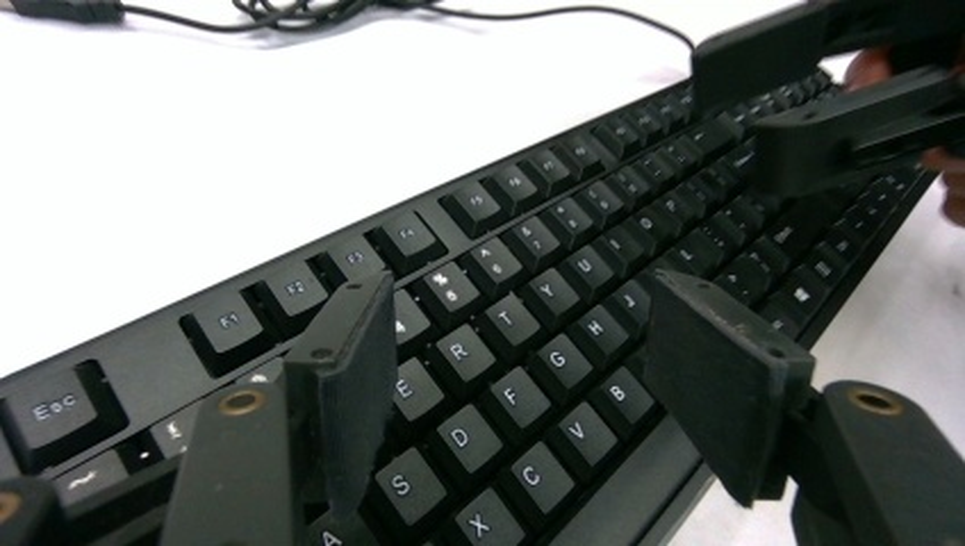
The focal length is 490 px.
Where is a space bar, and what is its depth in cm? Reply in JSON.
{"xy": [617, 515], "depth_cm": 12.8}
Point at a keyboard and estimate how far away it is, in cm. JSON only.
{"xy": [538, 456], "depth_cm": 12.9}
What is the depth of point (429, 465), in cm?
12.0
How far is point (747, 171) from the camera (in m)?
0.226
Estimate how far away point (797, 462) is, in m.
0.066
